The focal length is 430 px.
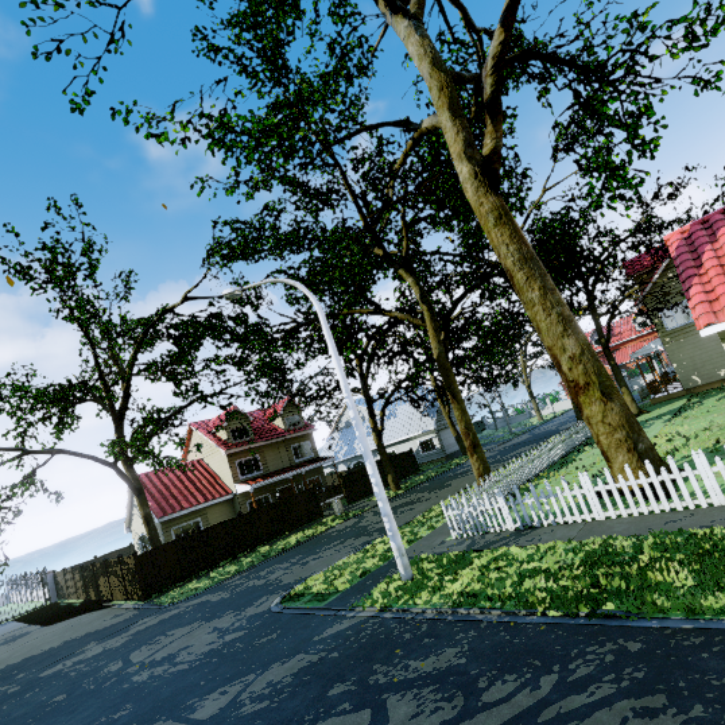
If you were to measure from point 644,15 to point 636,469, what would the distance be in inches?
534

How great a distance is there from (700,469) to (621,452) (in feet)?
7.08

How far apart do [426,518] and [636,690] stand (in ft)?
41.8

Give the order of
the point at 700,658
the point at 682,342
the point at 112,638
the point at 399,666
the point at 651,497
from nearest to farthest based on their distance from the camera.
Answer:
the point at 700,658
the point at 399,666
the point at 651,497
the point at 112,638
the point at 682,342

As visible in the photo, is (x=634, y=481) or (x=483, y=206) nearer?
(x=634, y=481)

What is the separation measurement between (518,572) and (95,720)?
9.09 metres

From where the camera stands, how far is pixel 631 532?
846 centimetres

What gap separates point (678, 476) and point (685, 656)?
4.95m

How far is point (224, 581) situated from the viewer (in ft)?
61.7

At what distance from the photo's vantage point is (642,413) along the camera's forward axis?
2431 cm

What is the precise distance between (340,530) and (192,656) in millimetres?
11777

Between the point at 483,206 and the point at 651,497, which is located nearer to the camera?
the point at 651,497

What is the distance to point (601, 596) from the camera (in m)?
6.38

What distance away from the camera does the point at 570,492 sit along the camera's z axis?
10.2m

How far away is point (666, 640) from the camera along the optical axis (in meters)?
5.18

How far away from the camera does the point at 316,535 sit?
2278 centimetres

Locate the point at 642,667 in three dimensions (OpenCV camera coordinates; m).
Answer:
(3.23, 3.54, 4.85)

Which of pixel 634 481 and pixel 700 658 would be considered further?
pixel 634 481

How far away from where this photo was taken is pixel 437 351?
20703 millimetres

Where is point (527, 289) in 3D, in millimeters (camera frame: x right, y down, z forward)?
(4520, -1988, 11745)

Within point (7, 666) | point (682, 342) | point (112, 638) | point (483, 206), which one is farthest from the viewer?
point (682, 342)

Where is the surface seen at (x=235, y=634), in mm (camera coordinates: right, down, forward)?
(-3298, 7057, 11125)

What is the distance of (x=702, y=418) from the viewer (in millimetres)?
17208
